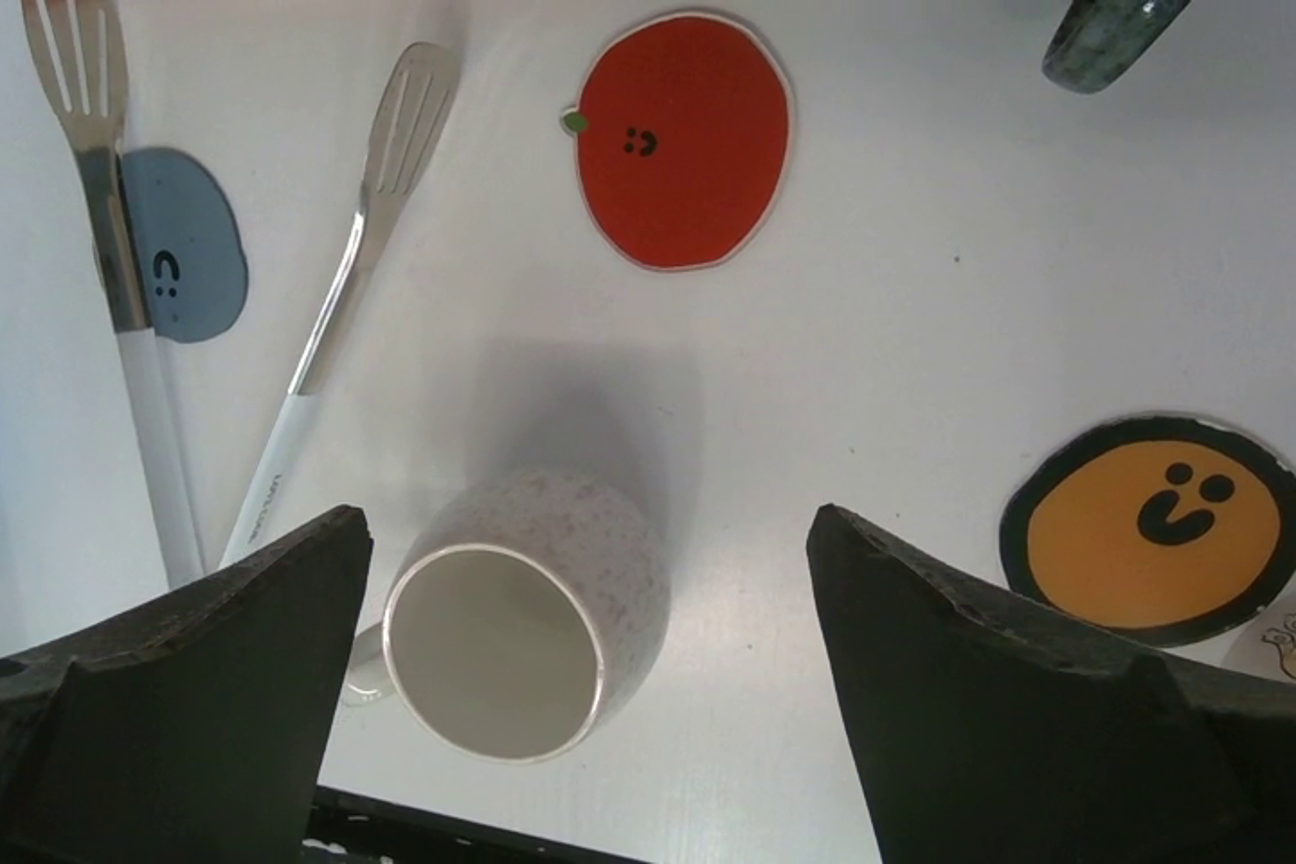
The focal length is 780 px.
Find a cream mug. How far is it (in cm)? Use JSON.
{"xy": [513, 643], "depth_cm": 30.6}
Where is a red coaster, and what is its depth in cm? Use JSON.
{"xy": [677, 125], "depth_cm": 27.8}
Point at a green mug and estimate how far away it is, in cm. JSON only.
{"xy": [1102, 54], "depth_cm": 18.5}
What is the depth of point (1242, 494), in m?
0.25
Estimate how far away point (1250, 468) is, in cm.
25.1
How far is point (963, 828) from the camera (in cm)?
8.8
